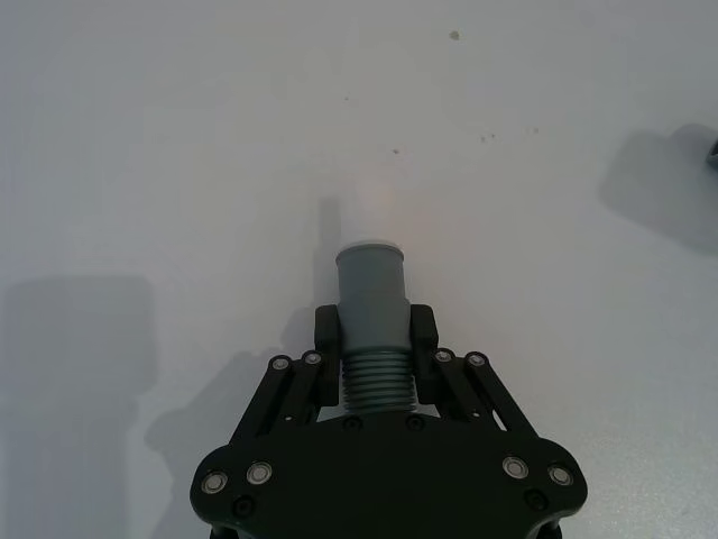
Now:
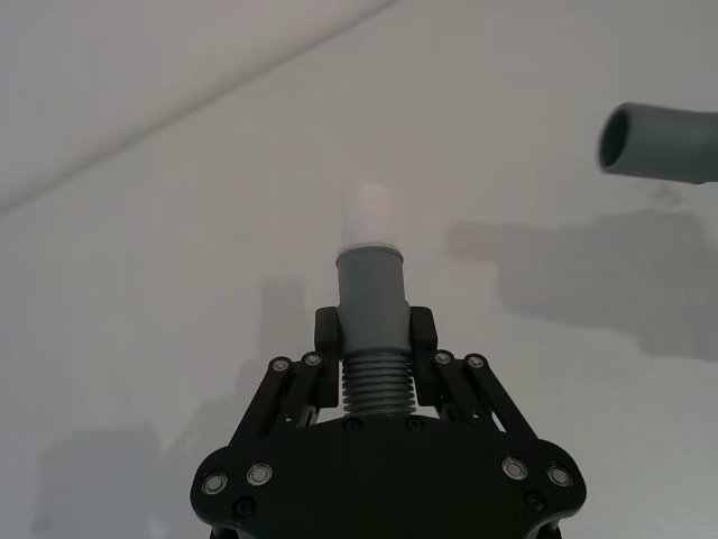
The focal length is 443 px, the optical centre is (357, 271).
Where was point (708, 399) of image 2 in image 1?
out of view
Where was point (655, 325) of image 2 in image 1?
out of view
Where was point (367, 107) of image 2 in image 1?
out of view
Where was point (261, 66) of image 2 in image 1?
out of view
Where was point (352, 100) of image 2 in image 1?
out of view
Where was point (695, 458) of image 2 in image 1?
out of view
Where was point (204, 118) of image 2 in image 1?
out of view
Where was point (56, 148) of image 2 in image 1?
out of view
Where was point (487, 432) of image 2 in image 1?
on the gripper
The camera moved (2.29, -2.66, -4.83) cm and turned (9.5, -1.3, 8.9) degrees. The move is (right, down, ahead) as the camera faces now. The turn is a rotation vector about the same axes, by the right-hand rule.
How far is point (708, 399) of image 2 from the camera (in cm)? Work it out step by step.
In image 1: out of view, so can't triangulate
Depth by eye ≈ 24.3 cm
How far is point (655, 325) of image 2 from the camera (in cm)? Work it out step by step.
In image 1: out of view, so can't triangulate
Depth by eye ≈ 26.7 cm
